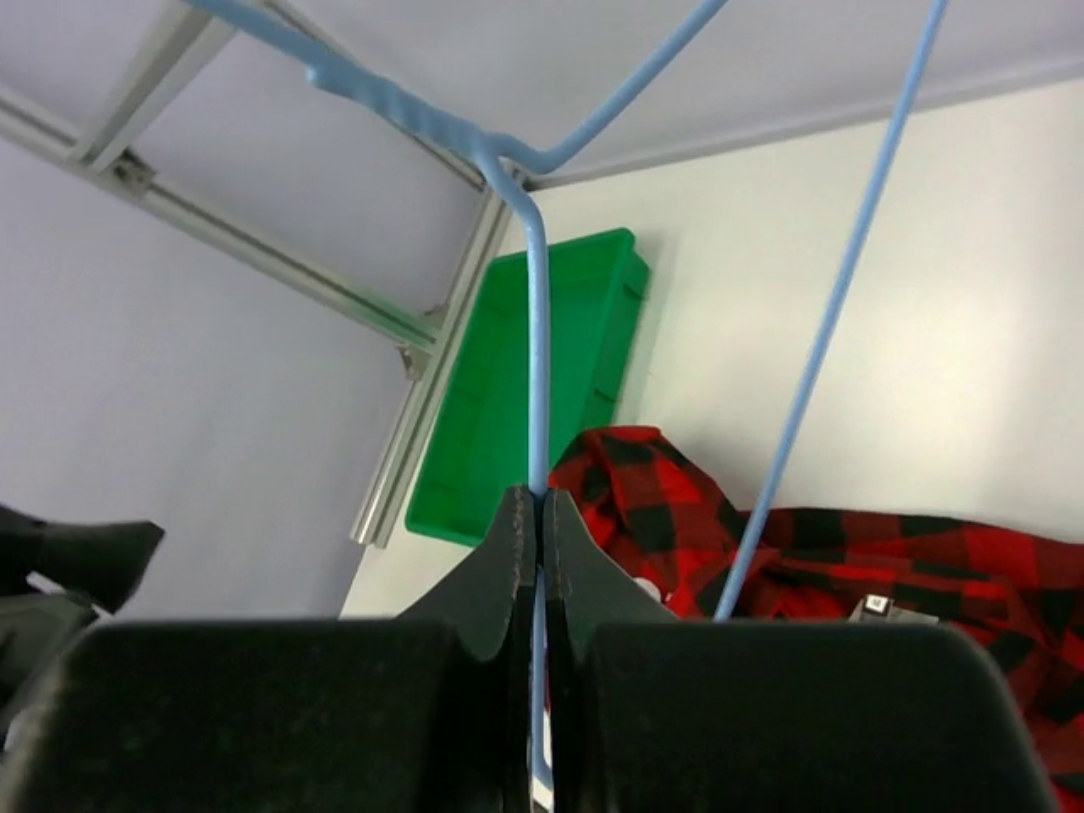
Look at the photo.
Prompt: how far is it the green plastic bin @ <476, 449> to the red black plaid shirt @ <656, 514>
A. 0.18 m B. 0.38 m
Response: B. 0.38 m

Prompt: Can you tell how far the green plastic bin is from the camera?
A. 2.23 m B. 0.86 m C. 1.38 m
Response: B. 0.86 m

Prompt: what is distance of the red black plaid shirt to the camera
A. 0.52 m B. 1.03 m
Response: A. 0.52 m

